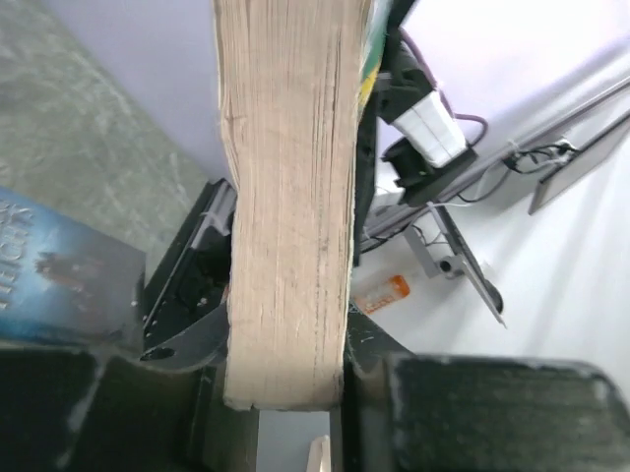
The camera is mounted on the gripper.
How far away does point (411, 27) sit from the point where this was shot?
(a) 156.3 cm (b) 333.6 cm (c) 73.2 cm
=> c
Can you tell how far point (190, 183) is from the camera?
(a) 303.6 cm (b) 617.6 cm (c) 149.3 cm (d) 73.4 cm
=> d
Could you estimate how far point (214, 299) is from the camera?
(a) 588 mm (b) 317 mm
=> a
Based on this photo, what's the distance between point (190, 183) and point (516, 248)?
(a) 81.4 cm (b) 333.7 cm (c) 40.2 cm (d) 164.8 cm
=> a
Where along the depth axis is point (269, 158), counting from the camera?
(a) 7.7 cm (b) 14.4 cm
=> a
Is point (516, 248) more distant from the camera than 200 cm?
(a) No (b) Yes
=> a
